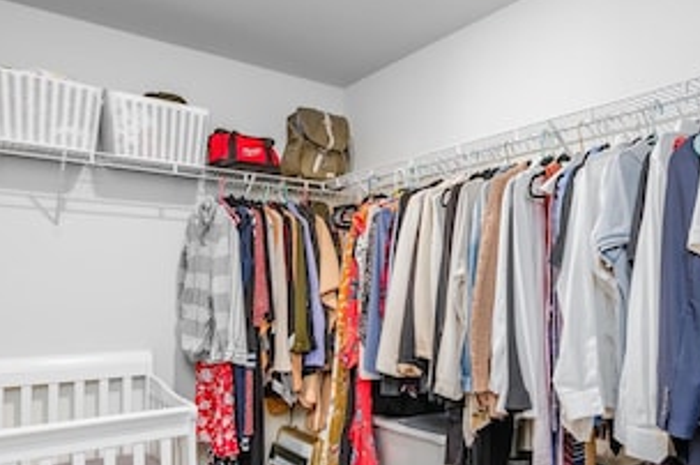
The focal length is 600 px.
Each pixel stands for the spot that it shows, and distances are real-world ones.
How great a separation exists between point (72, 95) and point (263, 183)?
886mm

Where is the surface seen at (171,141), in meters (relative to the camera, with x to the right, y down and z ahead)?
(-0.71, -0.37, 2.82)

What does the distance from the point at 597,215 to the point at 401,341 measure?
874 mm

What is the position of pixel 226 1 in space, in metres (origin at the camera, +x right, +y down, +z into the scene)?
(-0.46, -0.92, 2.71)

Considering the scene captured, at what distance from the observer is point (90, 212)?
2.92 m

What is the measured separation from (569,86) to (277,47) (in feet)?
5.02

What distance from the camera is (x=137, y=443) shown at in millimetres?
2133

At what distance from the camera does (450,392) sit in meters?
1.78

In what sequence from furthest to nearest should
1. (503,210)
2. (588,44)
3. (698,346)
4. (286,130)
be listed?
(286,130) → (588,44) → (503,210) → (698,346)

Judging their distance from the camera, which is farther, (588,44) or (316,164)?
(316,164)

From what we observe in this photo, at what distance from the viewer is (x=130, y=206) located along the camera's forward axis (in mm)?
3007

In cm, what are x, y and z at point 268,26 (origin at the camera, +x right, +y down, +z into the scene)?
(-32, -90, 292)

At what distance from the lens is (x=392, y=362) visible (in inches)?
82.8

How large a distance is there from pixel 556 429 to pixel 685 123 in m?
0.95

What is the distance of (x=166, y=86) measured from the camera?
3203 millimetres

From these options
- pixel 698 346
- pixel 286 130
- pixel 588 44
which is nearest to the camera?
pixel 698 346

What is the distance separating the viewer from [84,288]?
9.43 feet

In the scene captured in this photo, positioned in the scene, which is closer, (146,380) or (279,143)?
(146,380)

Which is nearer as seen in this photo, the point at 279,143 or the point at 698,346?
the point at 698,346

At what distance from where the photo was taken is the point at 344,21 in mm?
2809

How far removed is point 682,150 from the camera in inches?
50.1

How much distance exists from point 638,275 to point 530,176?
511 mm

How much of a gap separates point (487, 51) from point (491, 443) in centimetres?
166
